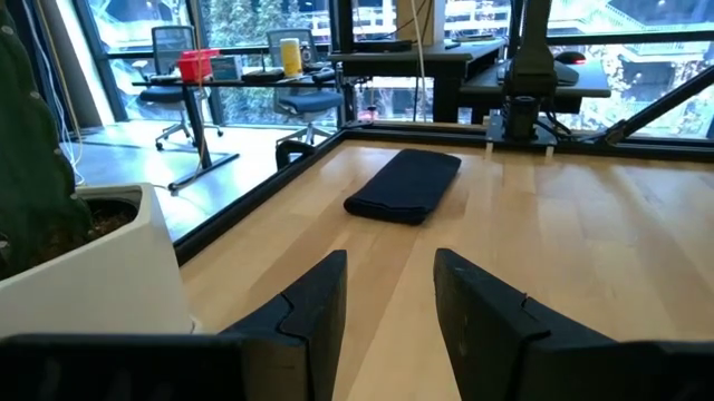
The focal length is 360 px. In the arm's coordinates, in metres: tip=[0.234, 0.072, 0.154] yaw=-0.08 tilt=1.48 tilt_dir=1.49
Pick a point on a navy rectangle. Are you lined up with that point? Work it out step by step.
Navy rectangle: at (404, 184)
Spot straight below the gripper: below the picture
Error right in the picture: about 0.050 m
Error up in the picture: about 0.400 m
Picture right, in the arm's axes = (cos(yaw), sin(yaw)) = (cos(-0.08), sin(-0.08)) = (0.997, -0.080)
Picture up, in the arm's axes = (-sin(yaw), cos(yaw)) = (0.080, 0.997)
Move = error right * picture right + error up * picture up = 0.050 * (0.997, -0.080) + 0.400 * (0.080, 0.997) = (0.082, 0.395) m
Goal = tip + move = (0.234, 0.072) + (0.082, 0.395) = (0.316, 0.467) m
Length of the move = sqrt(0.082^2 + 0.395^2) = 0.403 m
Lined up (within 0.02 m)? 0.403 >= 0.02, so no
